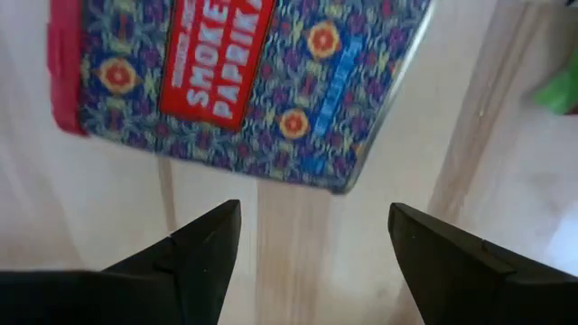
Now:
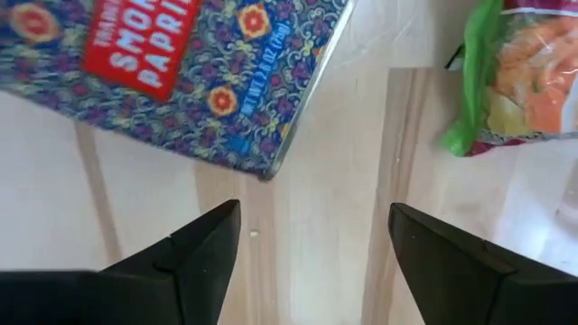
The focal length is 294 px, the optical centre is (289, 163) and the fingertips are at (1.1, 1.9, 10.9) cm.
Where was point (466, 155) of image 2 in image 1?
[569, 114]
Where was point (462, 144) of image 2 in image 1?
[566, 101]
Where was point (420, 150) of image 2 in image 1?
[509, 105]
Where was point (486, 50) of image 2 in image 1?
out of view
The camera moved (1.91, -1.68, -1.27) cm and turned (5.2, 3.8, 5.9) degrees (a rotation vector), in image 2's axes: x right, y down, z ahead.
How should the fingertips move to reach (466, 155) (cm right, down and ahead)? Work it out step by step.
Match in image 1: (569, 114)
Lens distortion: small
Corrected for the turn = (569, 114) rotated by (-5.2, -3.8, -5.9) degrees = (526, 118)
Parallax in x = 526 − 466 = 60 px
Pixels from centre = 526 − 289 = 237 px
Depth = (focal length × move right − pixels from centre × move ahead) ÷ parallax = (294 × 1.91 − 237 × (-1.27)) ÷ 60 = (561.54 − (-300.99)) ÷ 60 = 862.53 ÷ 60 = 14.4 cm
Right of the camera = (x − centre x) × depth ÷ focal length = (466 − 289) × 14.4 ÷ 294 = 8.7 cm
Down from the camera = (y − centre y) × depth ÷ focal length = (155 − 163) × 14.4 ÷ 294 = -0.4 cm
Offset = (right, down, depth) − fingertips = (8.7, -0.4, 14.4) − (1.1, 1.9, 10.9) = (7.6, -2.3, 3.5) cm
Is that point where the fingertips would close? no
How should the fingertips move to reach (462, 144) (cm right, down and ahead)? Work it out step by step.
Match in image 1: (566, 101)
Lens distortion: small
Corrected for the turn = (566, 101) rotated by (-5.2, -3.8, -5.9) degrees = (521, 106)
Parallax in x = 521 − 462 = 59 px
Pixels from centre = 521 − 289 = 232 px
Depth = (focal length × move right − pixels from centre × move ahead) ÷ parallax = (294 × 1.91 − 232 × (-1.27)) ÷ 59 = (561.54 − (-294.64)) ÷ 59 = 856.18 ÷ 59 = 14.5 cm
Right of the camera = (x − centre x) × depth ÷ focal length = (462 − 289) × 14.5 ÷ 294 = 8.5 cm
Down from the camera = (y − centre y) × depth ÷ focal length = (144 − 163) × 14.5 ÷ 294 = -0.9 cm
Offset = (right, down, depth) − fingertips = (8.5, -0.9, 14.5) − (1.1, 1.9, 10.9) = (7.4, -2.8, 3.6) cm
Is that point where the fingertips would close? no
